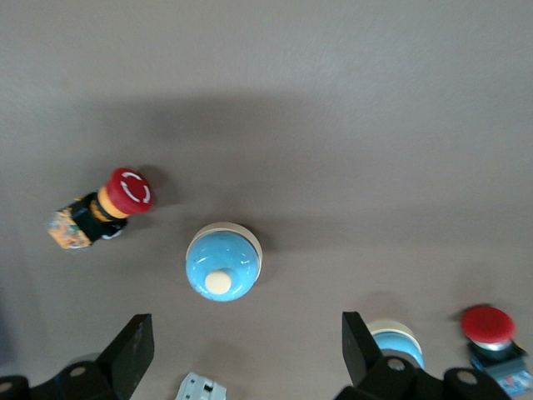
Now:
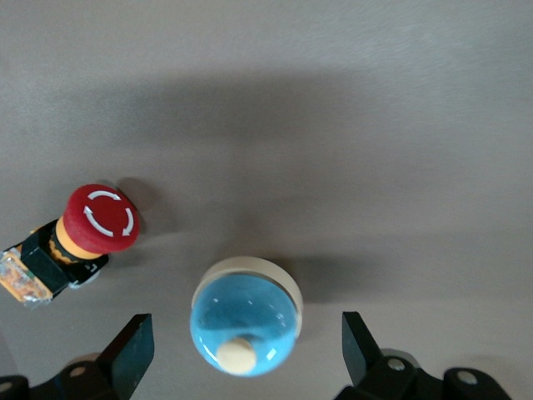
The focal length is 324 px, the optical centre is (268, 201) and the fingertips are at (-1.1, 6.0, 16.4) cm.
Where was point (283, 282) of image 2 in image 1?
[250, 238]
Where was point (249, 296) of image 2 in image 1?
[228, 245]
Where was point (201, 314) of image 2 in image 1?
[195, 256]
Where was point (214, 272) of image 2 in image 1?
[203, 231]
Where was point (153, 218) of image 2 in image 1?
[162, 194]
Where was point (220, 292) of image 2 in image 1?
[207, 243]
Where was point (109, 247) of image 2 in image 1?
[136, 209]
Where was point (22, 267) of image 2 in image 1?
[70, 222]
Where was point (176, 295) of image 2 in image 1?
[174, 250]
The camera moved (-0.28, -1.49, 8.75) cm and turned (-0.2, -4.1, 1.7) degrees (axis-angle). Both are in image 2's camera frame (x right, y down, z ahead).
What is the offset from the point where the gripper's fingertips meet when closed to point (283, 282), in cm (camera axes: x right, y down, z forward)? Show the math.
Same point in image 1: (250, 238)
Lens distortion: small
Corrected for the turn = (250, 238) rotated by (0.2, 4.1, -1.7) degrees = (274, 237)
Parallax in y = 237 − 282 = -45 px
Pixels from centre = 237 − 201 = 36 px
Depth = (focal length × move down − pixels from centre × move ahead) / parallax = (324 × (-1.49) − 36 × 8.75) / (-45) = (-482.76 − 315) / (-45) = -797.76 / (-45) = 17.7 cm
Right of the camera = (x − centre x) × depth / focal length = (283 − 268) × 17.7 / 324 = 0.8 cm
Down from the camera = (y − centre y) × depth / focal length = (282 − 201) × 17.7 / 324 = 4.4 cm
Offset = (right, down, depth) − fingertips = (0.8, 4.4, 17.7) − (-1.1, 6.0, 16.4) = (1.9, -1.6, 1.3) cm
Between the fingers? maybe
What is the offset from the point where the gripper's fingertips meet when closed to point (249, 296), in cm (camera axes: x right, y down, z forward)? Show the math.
Same point in image 1: (228, 245)
Lens distortion: small
Corrected for the turn = (228, 245) rotated by (0.2, 4.1, -1.7) degrees = (253, 244)
Parallax in y = 244 − 296 = -52 px
Pixels from centre = 244 − 201 = 43 px
Depth = (focal length × move down − pixels from centre × move ahead) / parallax = (324 × (-1.49) − 43 × 8.75) / (-52) = (-482.76 − 376.25) / (-52) = -859.01 / (-52) = 16.5 cm
Right of the camera = (x − centre x) × depth / focal length = (249 − 268) × 16.5 / 324 = -1.0 cm
Down from the camera = (y − centre y) × depth / focal length = (296 − 201) × 16.5 / 324 = 4.8 cm
Offset = (right, down, depth) − fingertips = (-1.0, 4.8, 16.5) − (-1.1, 6.0, 16.4) = (0.1, -1.2, 0.1) cm
Between the fingers? maybe
